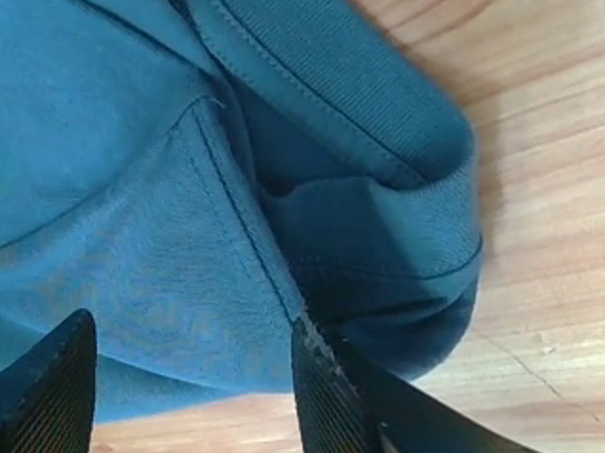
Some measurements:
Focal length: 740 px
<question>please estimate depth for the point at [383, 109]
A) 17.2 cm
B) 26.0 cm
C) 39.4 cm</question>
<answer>A</answer>
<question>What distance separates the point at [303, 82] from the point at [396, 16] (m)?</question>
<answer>0.025 m</answer>
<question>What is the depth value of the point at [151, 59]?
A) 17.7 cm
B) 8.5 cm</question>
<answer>A</answer>
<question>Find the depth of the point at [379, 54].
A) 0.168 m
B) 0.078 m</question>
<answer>A</answer>
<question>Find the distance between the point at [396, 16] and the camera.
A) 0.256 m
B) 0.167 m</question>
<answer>B</answer>
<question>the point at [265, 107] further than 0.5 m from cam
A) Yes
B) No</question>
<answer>B</answer>
